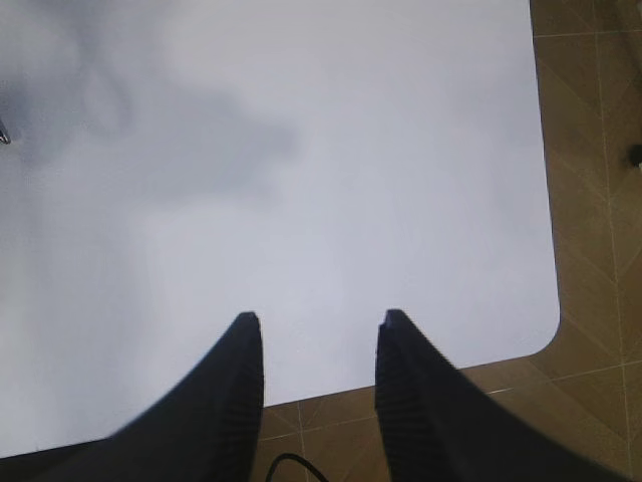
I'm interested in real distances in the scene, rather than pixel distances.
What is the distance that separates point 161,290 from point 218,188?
75mm

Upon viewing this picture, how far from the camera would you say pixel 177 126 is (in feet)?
1.03

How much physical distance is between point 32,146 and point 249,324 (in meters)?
0.26

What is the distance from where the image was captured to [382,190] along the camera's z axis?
1.118 feet

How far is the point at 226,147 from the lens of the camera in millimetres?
320

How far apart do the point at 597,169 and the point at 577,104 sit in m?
0.15

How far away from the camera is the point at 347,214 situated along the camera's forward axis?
337 mm

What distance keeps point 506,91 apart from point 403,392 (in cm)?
31.3

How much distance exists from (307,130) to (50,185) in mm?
163

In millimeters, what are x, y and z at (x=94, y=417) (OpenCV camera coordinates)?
(-143, 122, 311)

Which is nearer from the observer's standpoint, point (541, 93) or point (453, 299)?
point (453, 299)

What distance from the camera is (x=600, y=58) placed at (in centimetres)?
111.7

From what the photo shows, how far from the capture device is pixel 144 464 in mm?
61

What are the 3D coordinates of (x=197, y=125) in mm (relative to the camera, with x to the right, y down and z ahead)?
(-81, -62, 317)

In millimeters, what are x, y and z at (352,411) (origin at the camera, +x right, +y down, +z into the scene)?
(62, 399, 1042)

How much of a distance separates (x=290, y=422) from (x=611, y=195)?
2.857 feet

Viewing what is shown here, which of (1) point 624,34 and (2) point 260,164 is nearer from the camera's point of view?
(2) point 260,164

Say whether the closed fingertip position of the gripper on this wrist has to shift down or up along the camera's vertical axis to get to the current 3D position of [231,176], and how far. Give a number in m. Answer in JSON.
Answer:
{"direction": "up", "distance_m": 0.055}

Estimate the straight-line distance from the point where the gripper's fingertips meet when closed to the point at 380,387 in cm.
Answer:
2.1

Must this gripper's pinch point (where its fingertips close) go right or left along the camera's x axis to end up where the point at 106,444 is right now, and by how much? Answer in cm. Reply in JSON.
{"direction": "left", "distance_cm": 2.8}

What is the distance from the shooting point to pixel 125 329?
1.026 ft

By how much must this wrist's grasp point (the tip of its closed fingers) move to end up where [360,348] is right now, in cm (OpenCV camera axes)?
(2.7, 6.3, 22.1)

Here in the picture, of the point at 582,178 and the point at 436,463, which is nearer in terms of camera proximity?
the point at 436,463

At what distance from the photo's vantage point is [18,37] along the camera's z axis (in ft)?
0.97

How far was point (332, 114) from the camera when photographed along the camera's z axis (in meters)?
0.33

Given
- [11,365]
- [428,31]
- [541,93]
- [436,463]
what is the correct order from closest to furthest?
[436,463], [11,365], [428,31], [541,93]

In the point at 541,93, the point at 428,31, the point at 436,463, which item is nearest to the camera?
the point at 436,463
